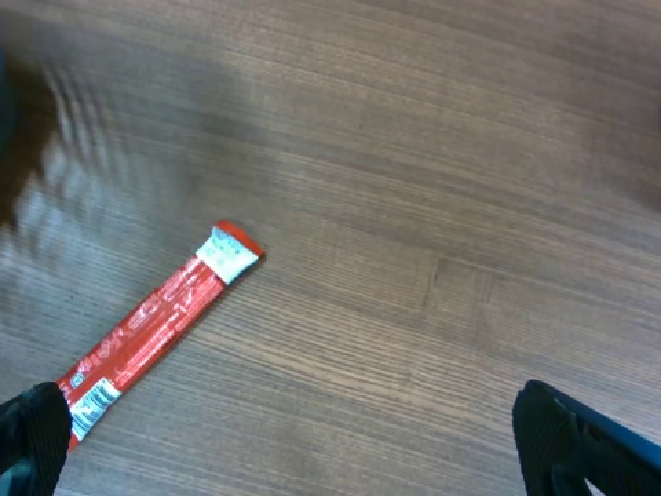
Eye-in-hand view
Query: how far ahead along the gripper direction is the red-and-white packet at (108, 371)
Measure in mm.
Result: 119 mm
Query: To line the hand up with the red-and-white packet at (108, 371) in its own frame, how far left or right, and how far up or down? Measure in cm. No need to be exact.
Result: left 10 cm, then down 10 cm
